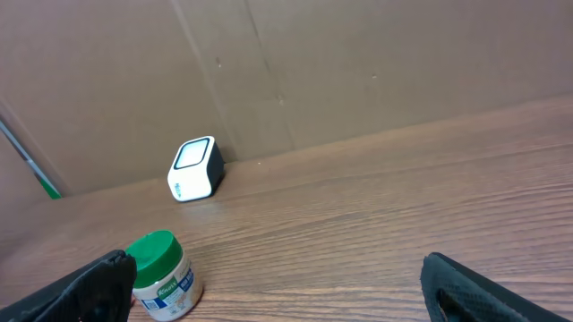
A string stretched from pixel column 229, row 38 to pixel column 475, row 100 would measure 483mm.
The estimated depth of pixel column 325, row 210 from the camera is 424mm.
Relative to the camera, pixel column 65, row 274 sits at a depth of 493mm.
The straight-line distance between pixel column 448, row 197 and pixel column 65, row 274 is 614mm.
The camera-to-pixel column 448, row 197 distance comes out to 366mm.
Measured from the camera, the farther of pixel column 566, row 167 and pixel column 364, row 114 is pixel column 364, row 114.
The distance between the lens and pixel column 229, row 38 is 573mm.
